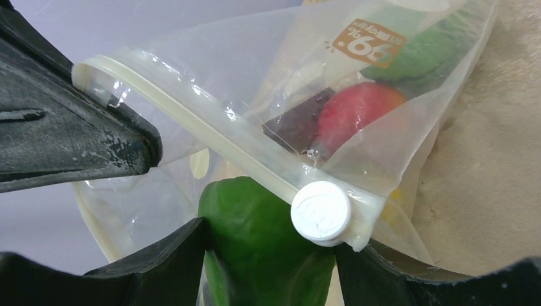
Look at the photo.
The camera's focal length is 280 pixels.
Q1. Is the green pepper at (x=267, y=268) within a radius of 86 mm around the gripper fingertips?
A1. Yes

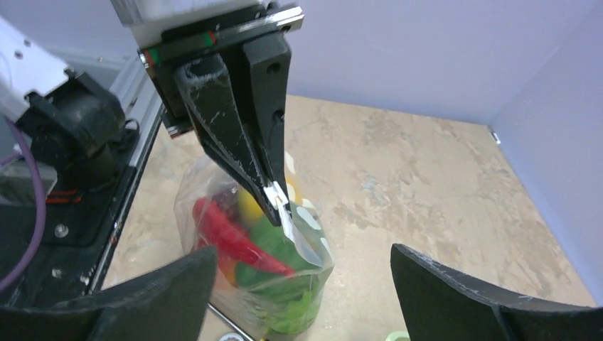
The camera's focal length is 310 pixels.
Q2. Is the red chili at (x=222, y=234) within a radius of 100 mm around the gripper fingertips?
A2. No

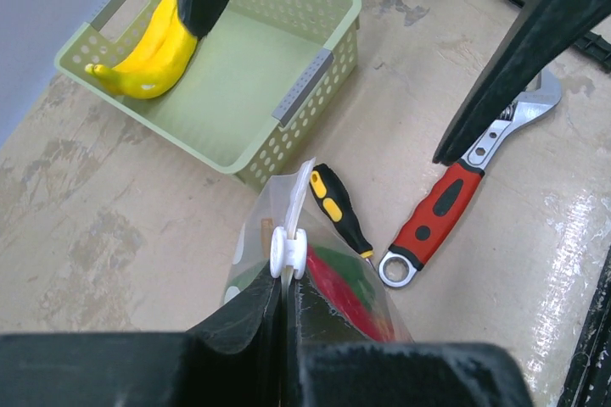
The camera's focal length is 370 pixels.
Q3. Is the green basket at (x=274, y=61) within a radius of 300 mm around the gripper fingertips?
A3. No

